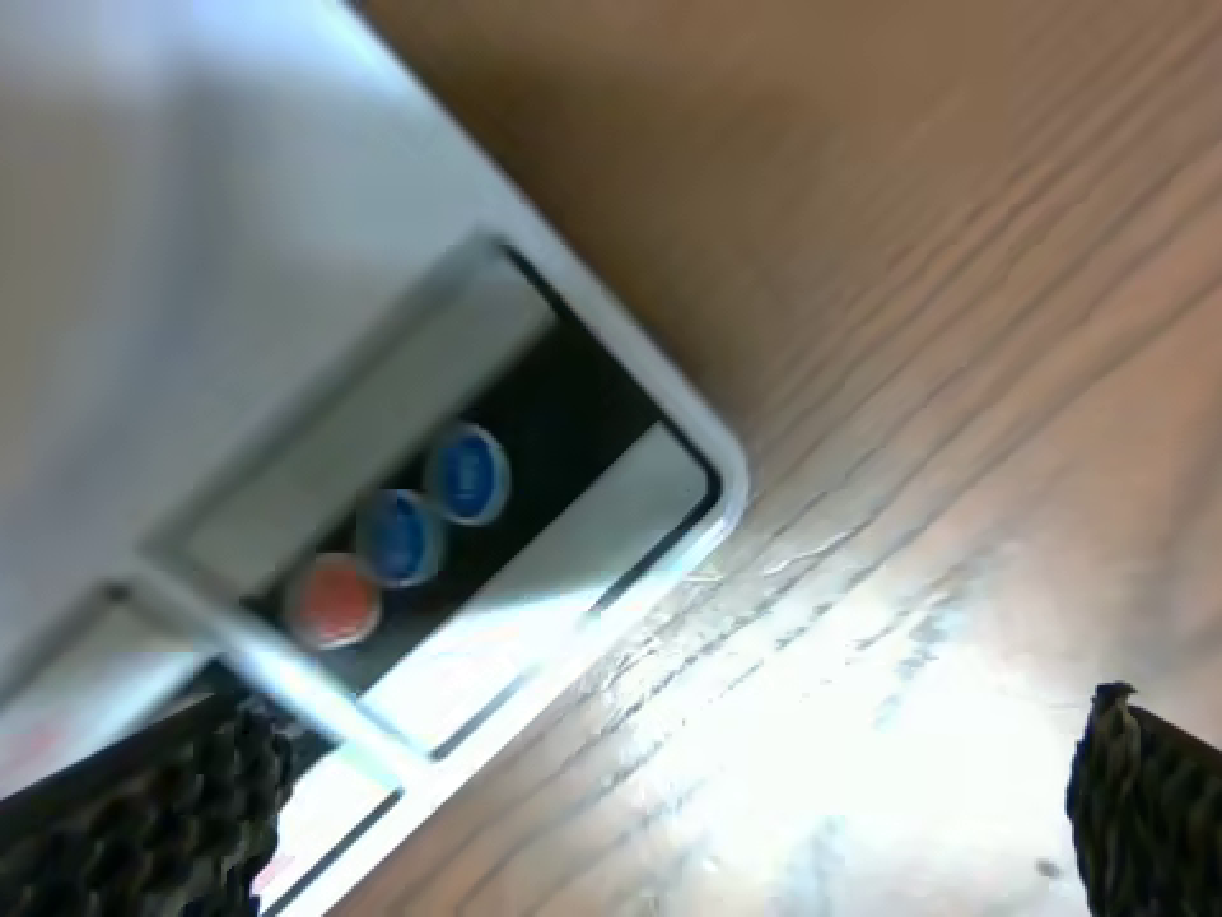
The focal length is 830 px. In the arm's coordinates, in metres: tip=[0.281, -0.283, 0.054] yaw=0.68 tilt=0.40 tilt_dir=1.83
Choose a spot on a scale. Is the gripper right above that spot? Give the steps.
Scale: at (171, 255)
Where the gripper would land: (637, 634)
Gap right in the image ≈ -0.065 m
Gap up in the image ≈ 0.059 m
Image right, in the arm's axes = (cos(yaw), sin(yaw)) = (cos(0.68), sin(0.68)) = (0.778, 0.629)
Image up, in the arm's axes = (-sin(yaw), cos(yaw)) = (-0.629, 0.778)
Move = gap right × image right + gap up × image up = -0.065 × (0.778, 0.629) + 0.059 × (-0.629, 0.778) = (-0.088, 0.005) m
New position = tip + move = (0.281, -0.283) + (-0.088, 0.005) = (0.193, -0.278) m
Length of the move = √((-0.088)² + 0.005²) = 0.088 m
Lined up (within 0.02 m)? 0.088 ≥ 0.02, so no
